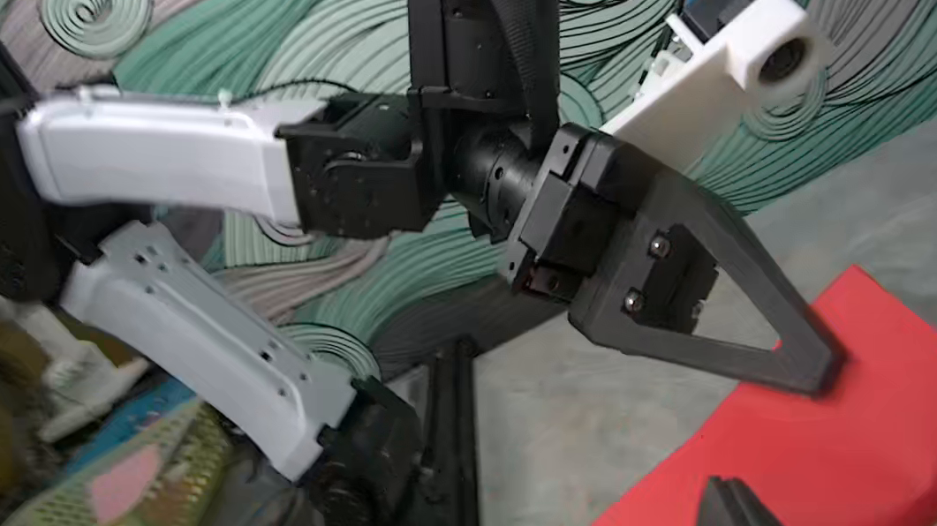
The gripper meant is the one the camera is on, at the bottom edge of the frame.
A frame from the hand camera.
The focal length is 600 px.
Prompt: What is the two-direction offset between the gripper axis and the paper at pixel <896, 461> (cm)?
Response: Right by 10.1 centimeters; down by 3.9 centimeters

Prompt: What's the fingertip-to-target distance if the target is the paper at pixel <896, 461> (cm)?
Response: Roughly 11.6 centimeters

